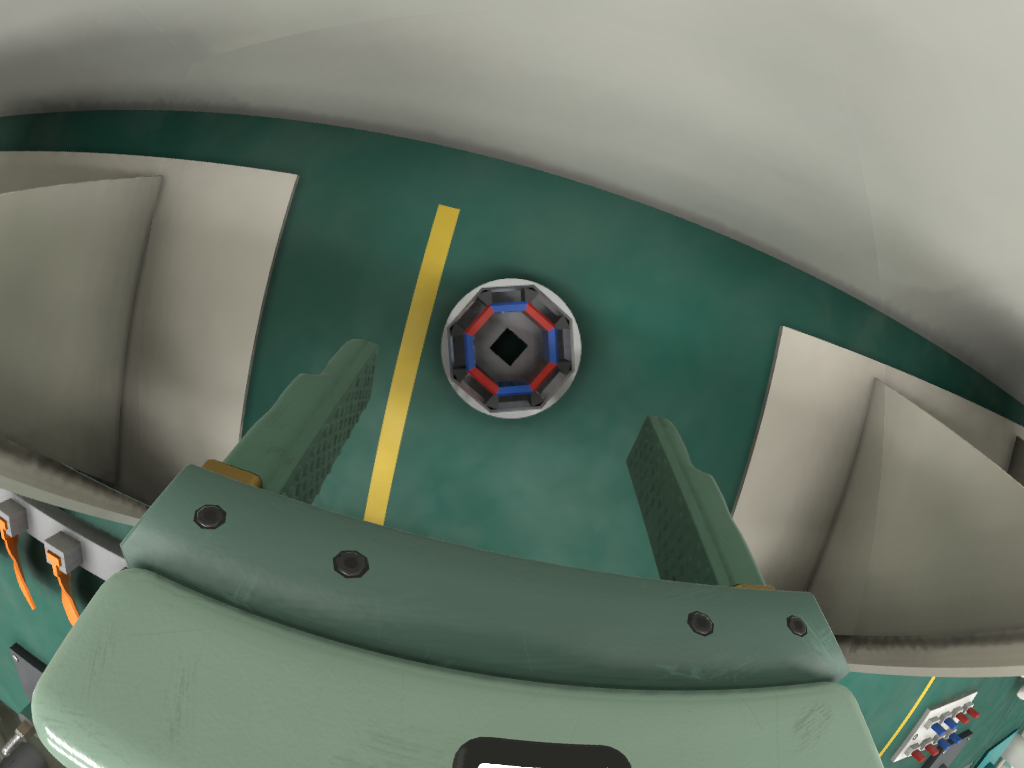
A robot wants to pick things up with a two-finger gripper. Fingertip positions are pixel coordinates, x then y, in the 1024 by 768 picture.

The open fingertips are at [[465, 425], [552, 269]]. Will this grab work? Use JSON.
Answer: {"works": true}

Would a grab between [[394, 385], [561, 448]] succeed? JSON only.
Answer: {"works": false, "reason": "slips"}

